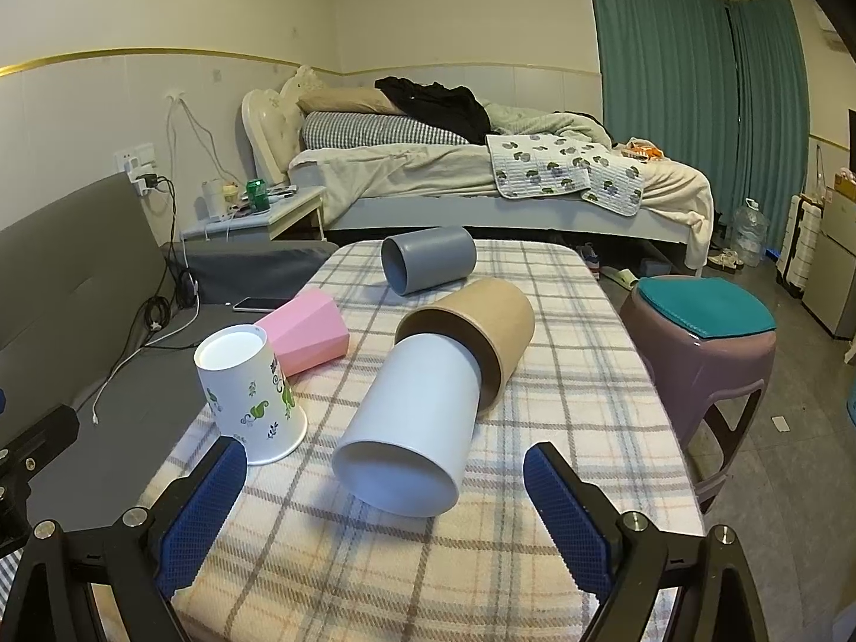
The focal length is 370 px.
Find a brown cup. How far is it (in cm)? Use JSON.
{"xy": [482, 327], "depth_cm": 22.1}
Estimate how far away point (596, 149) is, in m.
1.245
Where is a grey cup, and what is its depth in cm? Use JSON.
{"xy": [427, 266], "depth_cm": 40.6}
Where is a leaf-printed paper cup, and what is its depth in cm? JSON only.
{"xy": [252, 394], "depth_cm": 22.0}
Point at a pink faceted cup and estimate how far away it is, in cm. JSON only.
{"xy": [308, 333], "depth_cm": 30.6}
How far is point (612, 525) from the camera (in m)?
0.061
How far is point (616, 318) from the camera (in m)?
0.348
